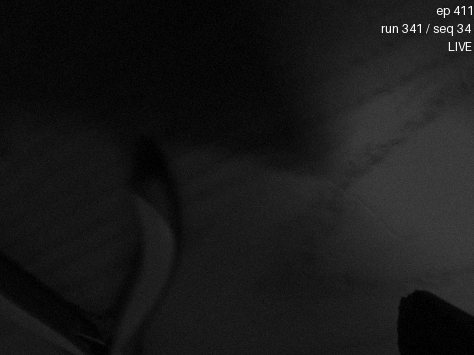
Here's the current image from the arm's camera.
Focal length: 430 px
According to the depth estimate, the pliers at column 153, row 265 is 13 cm from the camera.
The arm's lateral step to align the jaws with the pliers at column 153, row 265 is 1 cm to the left.
